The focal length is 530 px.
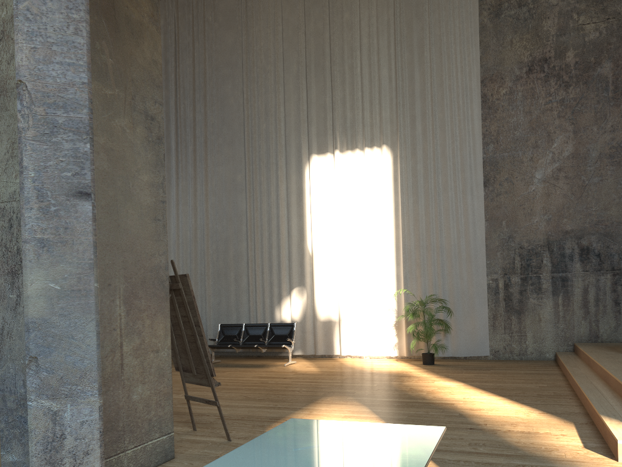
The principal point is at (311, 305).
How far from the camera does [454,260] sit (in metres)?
10.6

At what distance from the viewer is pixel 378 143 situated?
11133 mm

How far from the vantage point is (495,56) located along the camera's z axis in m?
10.4

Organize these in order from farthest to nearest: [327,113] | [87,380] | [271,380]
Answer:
[327,113], [271,380], [87,380]

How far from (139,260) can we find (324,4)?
9.71 m

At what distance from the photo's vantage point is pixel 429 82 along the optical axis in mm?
10705

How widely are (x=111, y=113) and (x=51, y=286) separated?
184cm

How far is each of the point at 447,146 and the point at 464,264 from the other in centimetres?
235

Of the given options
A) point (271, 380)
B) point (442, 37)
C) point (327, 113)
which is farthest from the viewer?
point (327, 113)

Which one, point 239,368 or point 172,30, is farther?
point 172,30

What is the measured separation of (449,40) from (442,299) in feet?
16.9

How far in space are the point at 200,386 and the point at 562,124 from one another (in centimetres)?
812

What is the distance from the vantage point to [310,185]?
1160 centimetres

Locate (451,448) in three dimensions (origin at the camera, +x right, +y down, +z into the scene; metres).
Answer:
(1.18, 1.19, 4.46)

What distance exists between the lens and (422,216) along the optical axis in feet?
35.4

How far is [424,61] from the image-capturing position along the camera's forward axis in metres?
10.7

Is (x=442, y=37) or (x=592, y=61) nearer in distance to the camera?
(x=592, y=61)

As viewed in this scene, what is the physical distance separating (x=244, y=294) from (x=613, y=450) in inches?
360

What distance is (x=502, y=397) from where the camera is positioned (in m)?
6.63

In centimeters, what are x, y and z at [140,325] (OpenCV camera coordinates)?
(-130, 15, 405)

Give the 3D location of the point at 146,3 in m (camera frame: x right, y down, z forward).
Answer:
(-1.30, -2.38, 4.21)

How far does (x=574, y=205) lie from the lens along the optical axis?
995 cm

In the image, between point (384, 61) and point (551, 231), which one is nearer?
point (551, 231)
